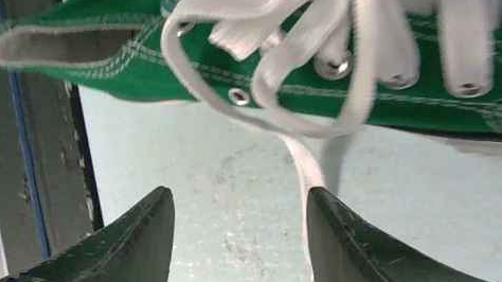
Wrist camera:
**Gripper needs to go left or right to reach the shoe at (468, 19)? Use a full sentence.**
Relative to the end effector, the shoe at (468, 19) falls on the right.

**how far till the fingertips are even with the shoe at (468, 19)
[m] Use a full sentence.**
The approach depth from the fingertips to the shoe at (468, 19) is about 0.008 metres.

